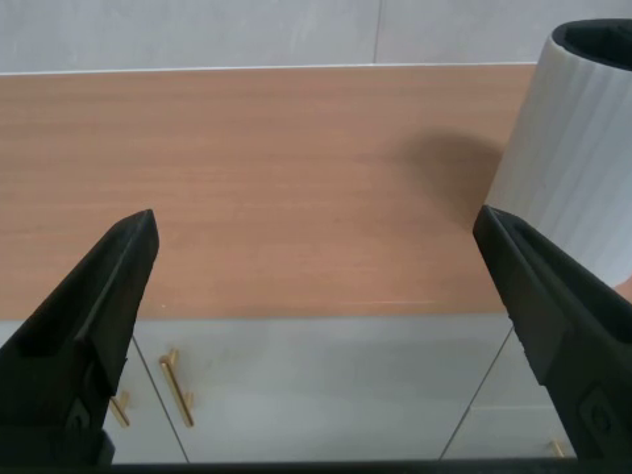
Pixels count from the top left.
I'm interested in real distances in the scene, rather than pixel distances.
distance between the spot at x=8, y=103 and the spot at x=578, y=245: 34 inches
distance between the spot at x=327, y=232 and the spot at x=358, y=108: 13 inches
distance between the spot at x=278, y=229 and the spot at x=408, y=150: 10 inches
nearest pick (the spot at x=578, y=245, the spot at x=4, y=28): the spot at x=578, y=245
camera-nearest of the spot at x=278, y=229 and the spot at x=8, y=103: the spot at x=278, y=229
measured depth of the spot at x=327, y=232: 19 inches
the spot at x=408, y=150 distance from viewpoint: 24 inches
